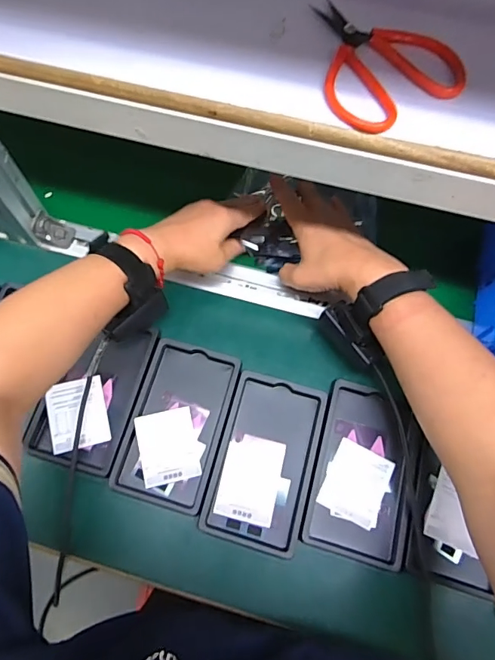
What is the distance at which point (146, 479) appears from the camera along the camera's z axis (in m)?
0.43

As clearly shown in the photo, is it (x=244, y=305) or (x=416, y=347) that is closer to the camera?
(x=416, y=347)

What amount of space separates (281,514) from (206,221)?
0.30 meters

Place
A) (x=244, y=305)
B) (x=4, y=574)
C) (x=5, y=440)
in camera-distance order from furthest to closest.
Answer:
(x=244, y=305)
(x=5, y=440)
(x=4, y=574)

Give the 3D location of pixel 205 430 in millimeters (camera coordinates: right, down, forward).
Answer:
(-43, 102, 448)

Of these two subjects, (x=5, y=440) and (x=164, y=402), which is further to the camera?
(x=164, y=402)

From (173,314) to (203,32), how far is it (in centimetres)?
28.8

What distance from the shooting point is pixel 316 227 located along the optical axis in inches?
17.63

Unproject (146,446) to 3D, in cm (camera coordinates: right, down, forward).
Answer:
(-10.2, 11.7, 43.9)

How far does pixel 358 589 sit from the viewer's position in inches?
16.22

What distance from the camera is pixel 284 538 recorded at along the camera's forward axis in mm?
419

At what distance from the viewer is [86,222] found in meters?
0.58

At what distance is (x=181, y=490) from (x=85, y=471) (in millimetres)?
95

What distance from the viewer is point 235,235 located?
48.0 cm

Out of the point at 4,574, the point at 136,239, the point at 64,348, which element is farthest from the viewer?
the point at 136,239

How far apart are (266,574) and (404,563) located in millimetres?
125

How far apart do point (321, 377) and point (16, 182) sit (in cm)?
38.1

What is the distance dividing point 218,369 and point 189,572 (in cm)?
19.4

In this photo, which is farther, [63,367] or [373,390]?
[373,390]

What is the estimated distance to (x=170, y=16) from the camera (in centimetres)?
42.2

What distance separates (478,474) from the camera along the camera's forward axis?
1.107 feet

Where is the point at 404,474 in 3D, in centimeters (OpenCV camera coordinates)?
(15.0, 13.8, 43.4)

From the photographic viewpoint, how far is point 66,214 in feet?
1.84
